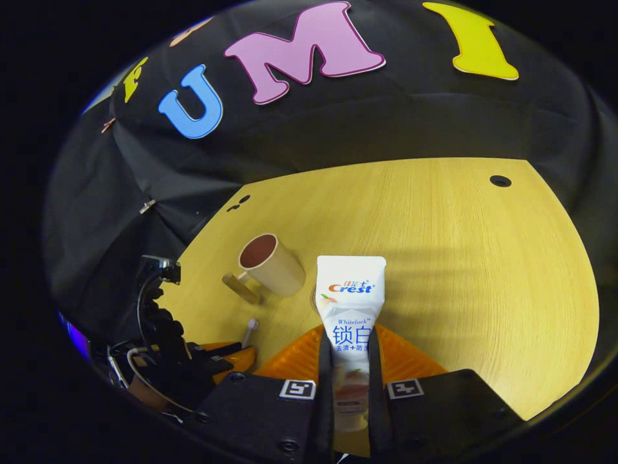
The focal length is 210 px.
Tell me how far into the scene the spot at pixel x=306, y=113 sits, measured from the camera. Close to 48.0 cm.
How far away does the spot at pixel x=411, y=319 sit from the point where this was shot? Its depth is about 21.3 cm.
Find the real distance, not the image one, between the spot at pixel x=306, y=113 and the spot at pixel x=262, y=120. About 14.7 cm apart.
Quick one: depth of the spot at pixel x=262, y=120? Maybe 53.5 cm.
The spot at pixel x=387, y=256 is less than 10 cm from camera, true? no
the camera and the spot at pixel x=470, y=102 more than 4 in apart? yes
